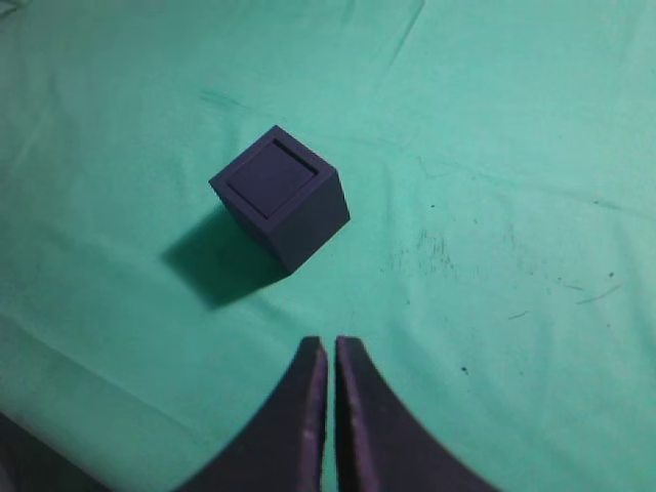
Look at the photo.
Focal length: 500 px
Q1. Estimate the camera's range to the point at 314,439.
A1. It's about 7.6 cm away.

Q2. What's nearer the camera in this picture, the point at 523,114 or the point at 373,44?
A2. The point at 523,114 is in front.

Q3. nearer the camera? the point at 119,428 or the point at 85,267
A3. It's the point at 119,428.

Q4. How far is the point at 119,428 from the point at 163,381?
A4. Somewhere around 4.8 cm.

